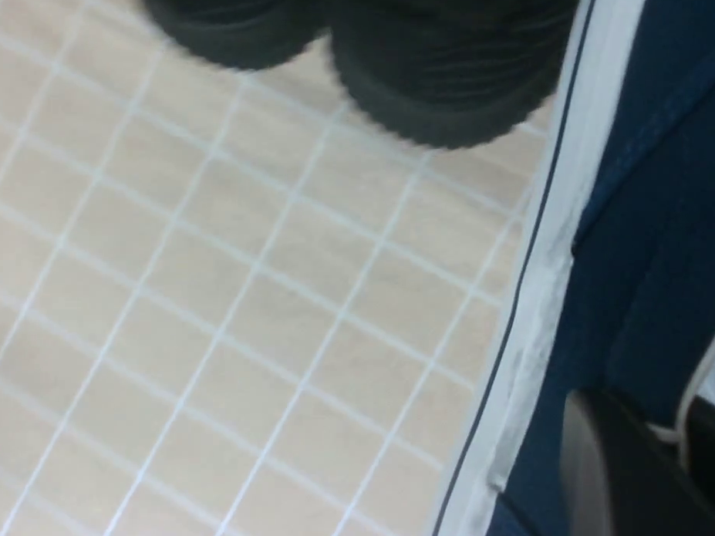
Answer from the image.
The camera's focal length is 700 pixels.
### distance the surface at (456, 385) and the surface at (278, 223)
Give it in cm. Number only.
11.1

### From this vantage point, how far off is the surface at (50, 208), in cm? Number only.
34.9

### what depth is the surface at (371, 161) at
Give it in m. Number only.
0.326

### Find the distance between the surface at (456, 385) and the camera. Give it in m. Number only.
0.311

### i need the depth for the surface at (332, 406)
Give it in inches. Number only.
12.6

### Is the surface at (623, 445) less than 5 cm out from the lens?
nope

